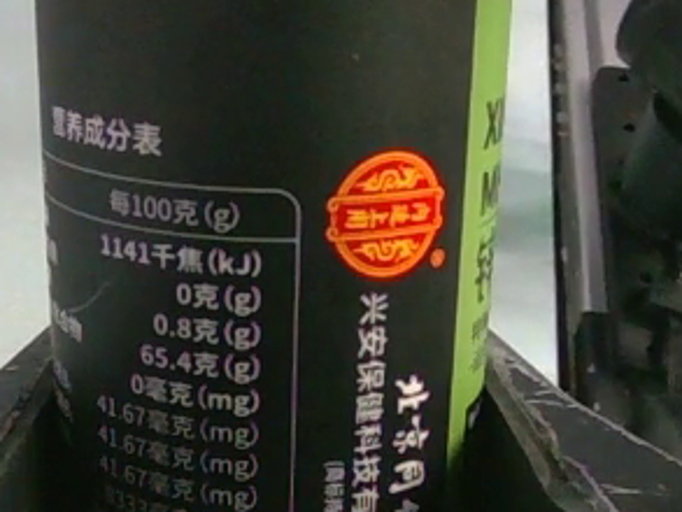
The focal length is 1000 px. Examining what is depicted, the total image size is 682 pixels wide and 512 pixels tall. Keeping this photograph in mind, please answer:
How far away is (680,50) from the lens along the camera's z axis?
39.8 cm

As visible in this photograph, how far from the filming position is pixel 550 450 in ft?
0.317

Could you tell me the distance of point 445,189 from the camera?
0.317 feet

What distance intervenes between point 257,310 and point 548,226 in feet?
1.360

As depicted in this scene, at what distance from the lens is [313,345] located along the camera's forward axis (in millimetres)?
94

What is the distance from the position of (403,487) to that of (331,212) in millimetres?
31

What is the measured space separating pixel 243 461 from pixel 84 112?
1.44 inches

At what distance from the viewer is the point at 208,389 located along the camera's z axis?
3.74 inches

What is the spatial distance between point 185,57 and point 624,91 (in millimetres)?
494

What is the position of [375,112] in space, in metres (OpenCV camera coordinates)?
(0.003, -0.013, 0.089)

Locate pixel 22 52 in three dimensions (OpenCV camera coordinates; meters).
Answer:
(-0.176, -0.112, 0.538)

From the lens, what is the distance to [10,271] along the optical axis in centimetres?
44.3

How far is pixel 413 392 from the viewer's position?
100 mm

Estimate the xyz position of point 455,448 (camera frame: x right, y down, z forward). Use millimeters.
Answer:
(12, 20, 108)

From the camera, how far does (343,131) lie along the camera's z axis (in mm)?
89

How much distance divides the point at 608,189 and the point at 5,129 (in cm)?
30.2

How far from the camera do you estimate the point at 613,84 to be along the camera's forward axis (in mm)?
550

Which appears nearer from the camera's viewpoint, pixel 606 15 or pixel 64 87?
pixel 64 87
